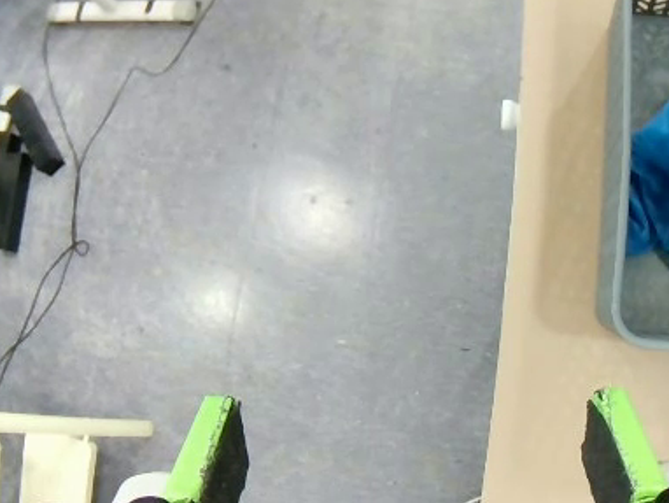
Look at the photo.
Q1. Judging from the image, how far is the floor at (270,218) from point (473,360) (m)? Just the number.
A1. 0.562

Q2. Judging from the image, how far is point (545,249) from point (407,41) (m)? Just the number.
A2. 1.079

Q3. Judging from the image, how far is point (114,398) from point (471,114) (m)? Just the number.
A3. 1.110

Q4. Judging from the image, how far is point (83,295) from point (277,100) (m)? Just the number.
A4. 0.711

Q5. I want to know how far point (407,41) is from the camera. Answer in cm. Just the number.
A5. 145.2

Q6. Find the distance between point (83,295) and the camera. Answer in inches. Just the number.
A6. 62.2

